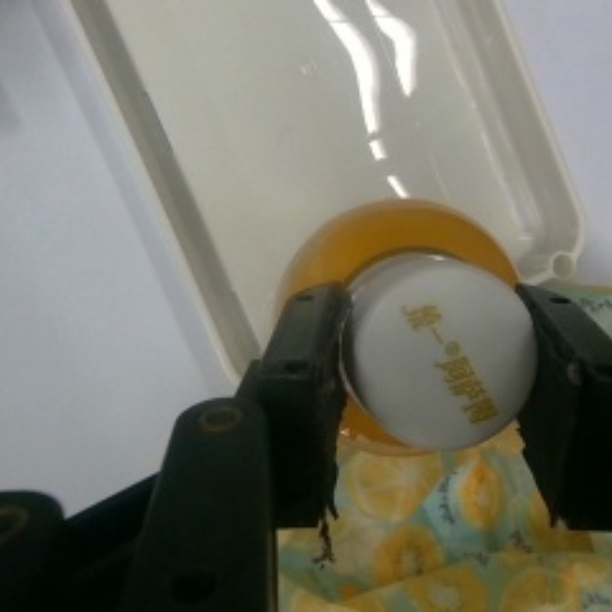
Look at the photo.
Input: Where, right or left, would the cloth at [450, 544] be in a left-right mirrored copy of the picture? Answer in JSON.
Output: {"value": "left"}
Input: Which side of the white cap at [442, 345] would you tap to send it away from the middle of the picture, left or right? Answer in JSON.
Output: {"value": "left"}
